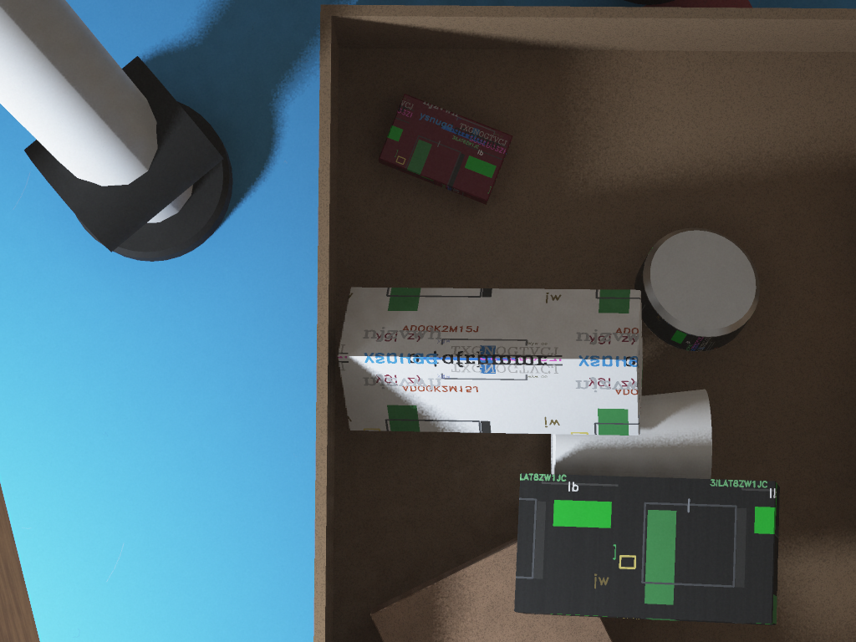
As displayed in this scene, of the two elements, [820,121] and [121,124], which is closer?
[121,124]

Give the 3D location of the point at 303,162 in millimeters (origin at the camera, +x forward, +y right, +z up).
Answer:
(1566, -91, 116)

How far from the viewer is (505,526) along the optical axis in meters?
1.547

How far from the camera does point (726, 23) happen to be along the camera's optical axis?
1469 millimetres

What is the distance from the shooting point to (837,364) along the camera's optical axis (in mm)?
1554

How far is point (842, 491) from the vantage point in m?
1.549

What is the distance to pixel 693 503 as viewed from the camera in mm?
1426

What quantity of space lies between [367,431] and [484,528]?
110 millimetres

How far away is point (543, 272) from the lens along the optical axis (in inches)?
61.35

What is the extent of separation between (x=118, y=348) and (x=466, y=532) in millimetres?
286

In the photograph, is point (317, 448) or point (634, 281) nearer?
point (317, 448)

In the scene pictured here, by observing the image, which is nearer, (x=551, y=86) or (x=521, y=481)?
(x=521, y=481)

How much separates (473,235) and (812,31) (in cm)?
28.1

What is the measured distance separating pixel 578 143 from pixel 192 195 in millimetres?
283

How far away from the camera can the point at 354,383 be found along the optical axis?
1.464 m

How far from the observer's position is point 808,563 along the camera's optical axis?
5.071 feet

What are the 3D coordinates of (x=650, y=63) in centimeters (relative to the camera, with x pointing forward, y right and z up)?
(156.8, 16.3, 18.9)
